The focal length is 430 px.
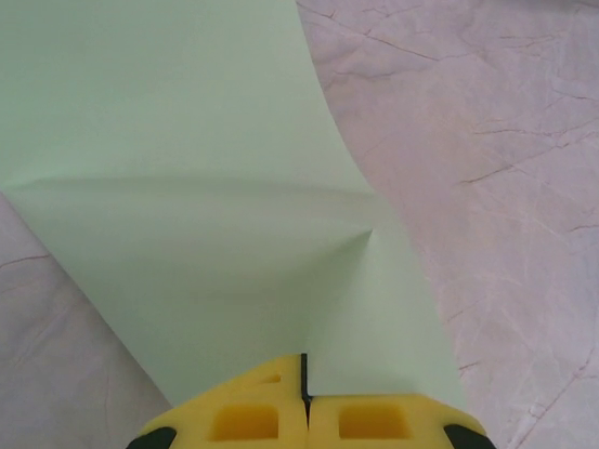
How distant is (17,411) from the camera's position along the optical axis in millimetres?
103

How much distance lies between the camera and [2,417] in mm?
102

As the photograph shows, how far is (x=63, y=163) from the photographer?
11.6 centimetres

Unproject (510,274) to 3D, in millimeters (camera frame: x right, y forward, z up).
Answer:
(77, 154, -18)

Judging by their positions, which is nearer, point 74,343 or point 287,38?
point 74,343

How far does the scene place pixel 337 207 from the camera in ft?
0.450

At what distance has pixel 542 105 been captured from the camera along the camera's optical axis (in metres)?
0.175

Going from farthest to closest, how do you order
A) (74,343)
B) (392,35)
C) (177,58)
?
(392,35), (177,58), (74,343)

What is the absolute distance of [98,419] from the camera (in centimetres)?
10.8

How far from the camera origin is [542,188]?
16.6 cm

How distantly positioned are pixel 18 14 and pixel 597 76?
0.226m

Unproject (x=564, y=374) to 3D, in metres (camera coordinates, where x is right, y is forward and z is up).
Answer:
(0.096, 0.152, -0.055)

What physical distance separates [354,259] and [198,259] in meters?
0.048

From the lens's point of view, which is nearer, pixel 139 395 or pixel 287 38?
pixel 139 395

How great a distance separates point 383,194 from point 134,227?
8.0cm

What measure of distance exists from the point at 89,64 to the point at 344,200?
87mm

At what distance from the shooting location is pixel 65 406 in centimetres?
10.6

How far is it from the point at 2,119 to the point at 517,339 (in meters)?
0.175

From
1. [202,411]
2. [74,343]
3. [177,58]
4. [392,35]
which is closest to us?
[202,411]

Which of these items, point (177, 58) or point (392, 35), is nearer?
point (177, 58)

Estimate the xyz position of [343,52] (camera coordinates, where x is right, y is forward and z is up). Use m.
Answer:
(0.016, 0.151, 0.062)

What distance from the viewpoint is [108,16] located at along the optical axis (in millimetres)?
127

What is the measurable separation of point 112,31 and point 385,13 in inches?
3.84
